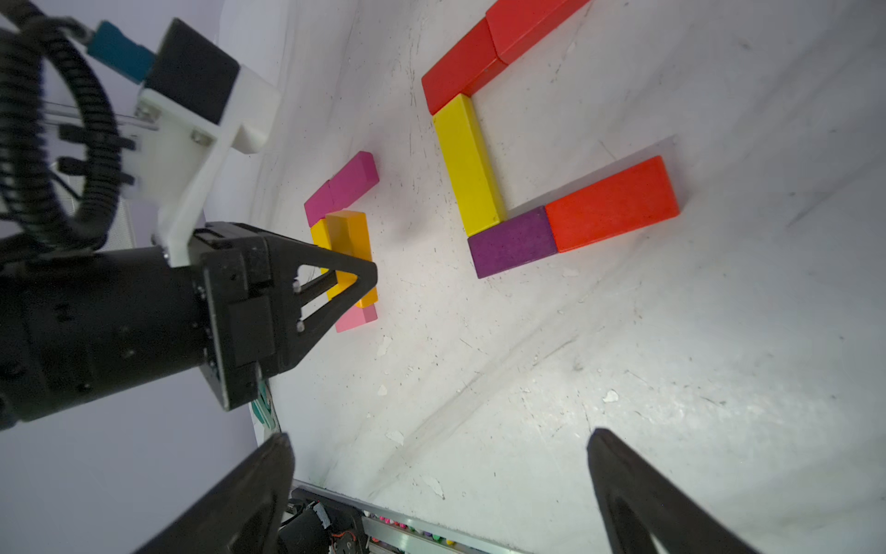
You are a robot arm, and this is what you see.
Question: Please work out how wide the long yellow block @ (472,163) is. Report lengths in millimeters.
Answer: Best guess: 31 mm.

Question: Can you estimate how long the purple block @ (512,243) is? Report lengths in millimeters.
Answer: Roughly 58 mm.

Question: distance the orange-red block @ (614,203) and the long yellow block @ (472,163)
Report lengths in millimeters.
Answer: Close to 94 mm.

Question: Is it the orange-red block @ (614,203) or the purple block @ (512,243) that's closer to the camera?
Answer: It looks like the orange-red block is nearer.

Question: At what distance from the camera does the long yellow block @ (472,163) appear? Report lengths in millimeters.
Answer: Close to 218 mm.

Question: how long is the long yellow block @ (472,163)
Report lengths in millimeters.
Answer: close to 91 mm

